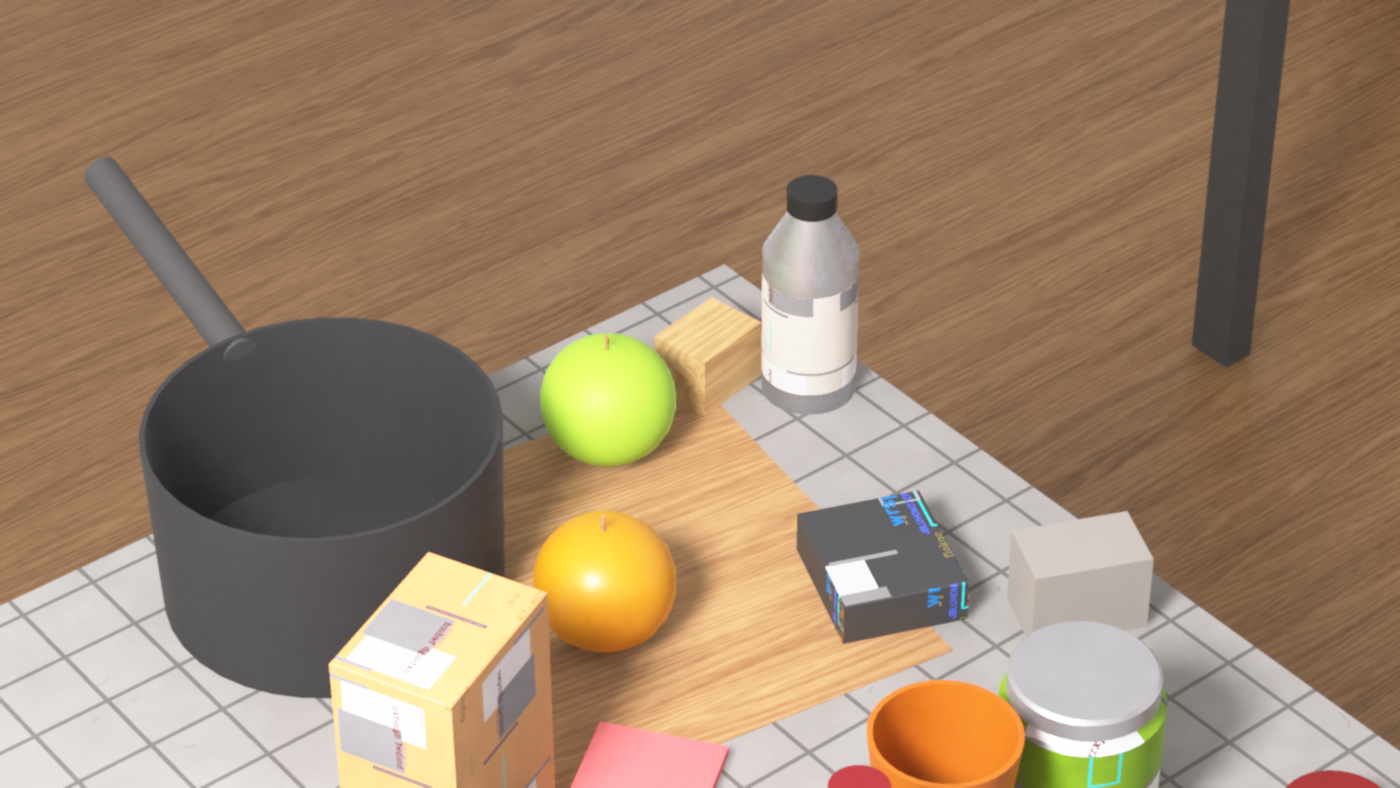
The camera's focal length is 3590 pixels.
what is distance of the jar at pixel <1087, 707> to the camera
(in m)
Answer:
Its depth is about 1.82 m.
Distance between the spot at <1322, 739> and the jar at pixel <1087, 707> please
(in m)
Answer:
I'd say 0.19 m.
For this image, determine the depth of the bottle at pixel <810, 303>. (in m)
Answer:
Close to 2.12 m.
What's the camera depth reading for the spot at <1395, 426>? (in m)
Answer:
Maybe 3.39 m.
Depth of the block at pixel <1080, 573> from the viewer? (in m)
Answer:
The camera is 1.98 m from the block at pixel <1080, 573>.
What's the camera depth reading for the spot at <558, 511>? (in m)
Answer:
Roughly 2.10 m.
